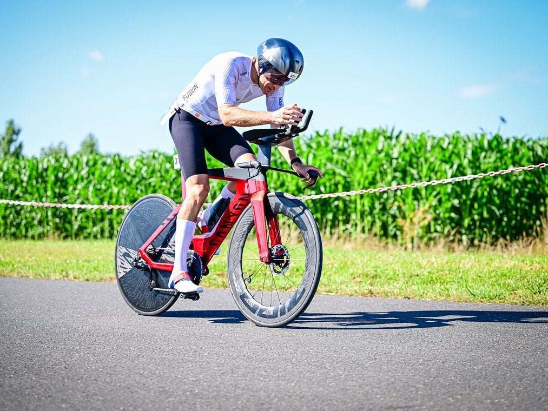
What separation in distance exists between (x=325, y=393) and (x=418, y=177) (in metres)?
10.9

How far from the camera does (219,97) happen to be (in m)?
4.96

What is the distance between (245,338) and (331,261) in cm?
529

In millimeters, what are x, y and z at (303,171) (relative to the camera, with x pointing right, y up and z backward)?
(252, 291, -5287)

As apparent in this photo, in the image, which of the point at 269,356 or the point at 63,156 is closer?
the point at 269,356

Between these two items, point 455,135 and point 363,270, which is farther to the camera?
point 455,135

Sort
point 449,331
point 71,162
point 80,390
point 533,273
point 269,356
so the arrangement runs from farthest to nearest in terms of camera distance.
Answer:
point 71,162
point 533,273
point 449,331
point 269,356
point 80,390

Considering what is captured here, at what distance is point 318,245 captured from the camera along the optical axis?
4.77m

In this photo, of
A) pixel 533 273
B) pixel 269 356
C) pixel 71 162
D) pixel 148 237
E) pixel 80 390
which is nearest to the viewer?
pixel 80 390

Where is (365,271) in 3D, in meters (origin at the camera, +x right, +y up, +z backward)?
(1.26, -0.91, -8.63)

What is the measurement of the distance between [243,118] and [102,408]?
8.35 feet

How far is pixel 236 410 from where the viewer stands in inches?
116

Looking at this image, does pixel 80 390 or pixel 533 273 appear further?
pixel 533 273

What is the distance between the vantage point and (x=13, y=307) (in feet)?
20.1

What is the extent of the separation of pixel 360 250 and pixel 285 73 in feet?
25.8

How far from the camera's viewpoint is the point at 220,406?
3.00 metres

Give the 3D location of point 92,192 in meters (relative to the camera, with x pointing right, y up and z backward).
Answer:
(-5.68, 0.41, -19.40)

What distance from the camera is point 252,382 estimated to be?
3.41m

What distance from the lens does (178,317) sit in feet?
18.6

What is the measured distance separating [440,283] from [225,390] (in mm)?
4818

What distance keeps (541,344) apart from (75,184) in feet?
58.4

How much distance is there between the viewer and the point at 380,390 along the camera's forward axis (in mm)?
3231

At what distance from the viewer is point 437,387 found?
3.27 metres
